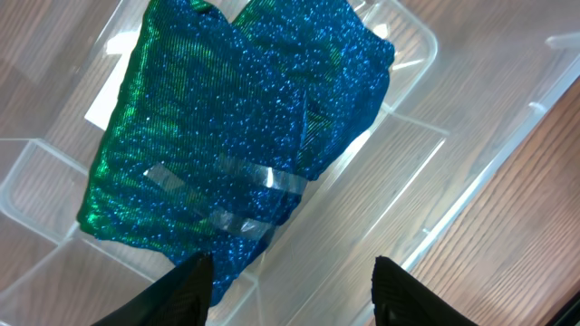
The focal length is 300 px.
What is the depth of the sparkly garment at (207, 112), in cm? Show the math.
Physical size ≈ 14.2 cm
Endpoints: (128, 67), (318, 175)
Size in the image = √((318 − 128)² + (175 − 67)²) = 219 px
Distance from the camera = focal length × physical size / size in the image = 300 × 14.2 / 219 = 19.5 cm
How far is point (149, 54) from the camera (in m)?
0.174
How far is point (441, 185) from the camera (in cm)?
28.8
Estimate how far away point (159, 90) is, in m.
0.178
